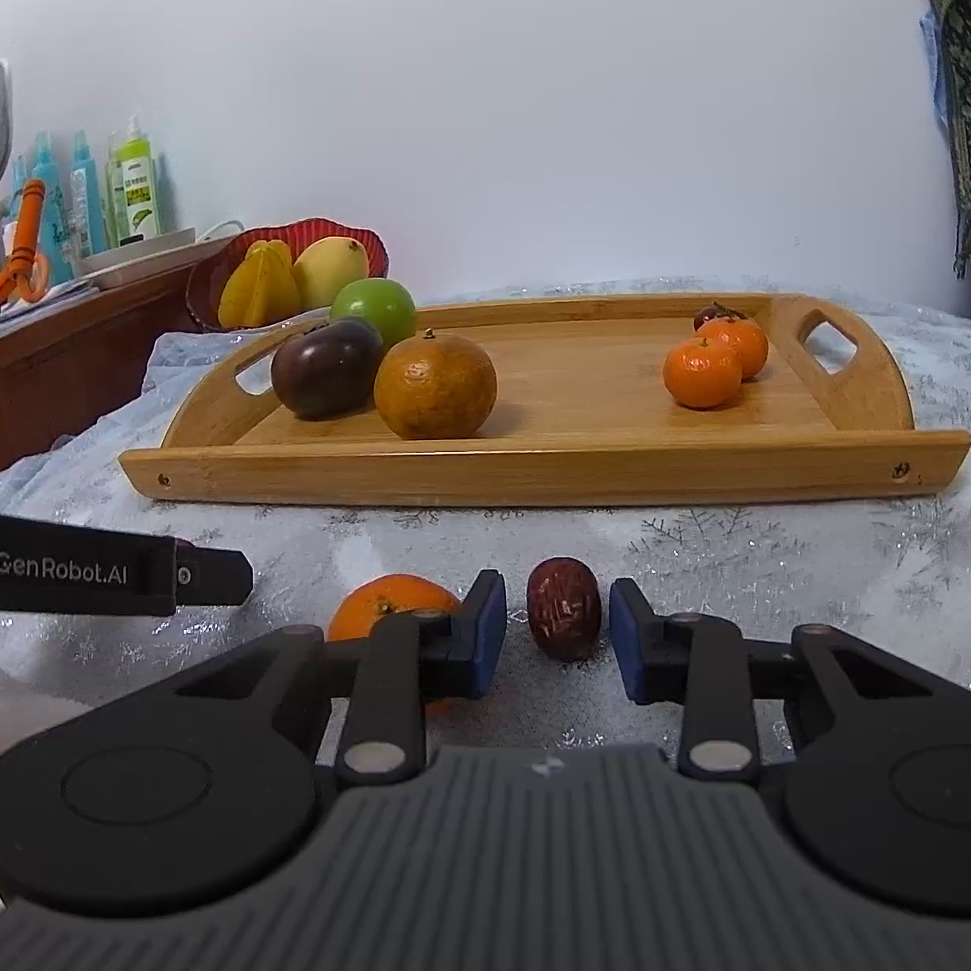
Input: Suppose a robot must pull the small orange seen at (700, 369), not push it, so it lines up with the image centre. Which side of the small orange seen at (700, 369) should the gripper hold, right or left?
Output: left
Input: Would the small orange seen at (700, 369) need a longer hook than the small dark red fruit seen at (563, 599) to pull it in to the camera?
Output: yes
